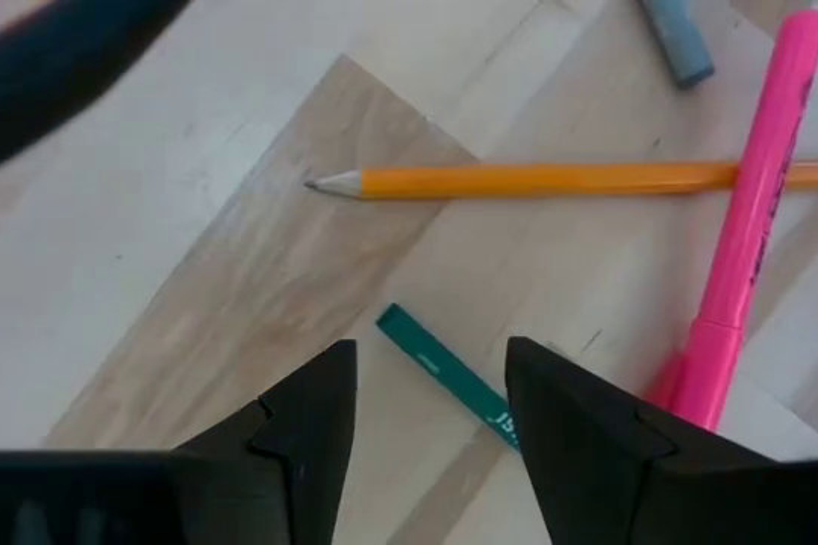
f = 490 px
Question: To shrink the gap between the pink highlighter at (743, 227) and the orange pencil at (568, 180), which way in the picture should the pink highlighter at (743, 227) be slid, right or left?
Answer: Left.

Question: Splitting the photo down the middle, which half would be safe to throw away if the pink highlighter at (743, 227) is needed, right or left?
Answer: Left.

